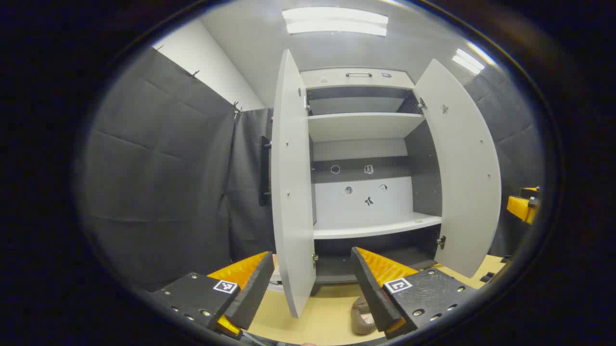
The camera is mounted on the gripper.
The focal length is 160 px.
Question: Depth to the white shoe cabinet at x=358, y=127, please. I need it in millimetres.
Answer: The white shoe cabinet at x=358, y=127 sits about 629 millimetres away.

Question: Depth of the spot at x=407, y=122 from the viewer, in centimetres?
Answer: 52.3 centimetres from the camera.

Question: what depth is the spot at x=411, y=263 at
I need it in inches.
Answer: Looks like 14.6 inches.

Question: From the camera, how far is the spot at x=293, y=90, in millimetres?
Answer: 347 millimetres.

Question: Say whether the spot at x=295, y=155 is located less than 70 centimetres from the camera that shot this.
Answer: Yes

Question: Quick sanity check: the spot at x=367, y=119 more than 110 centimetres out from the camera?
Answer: No

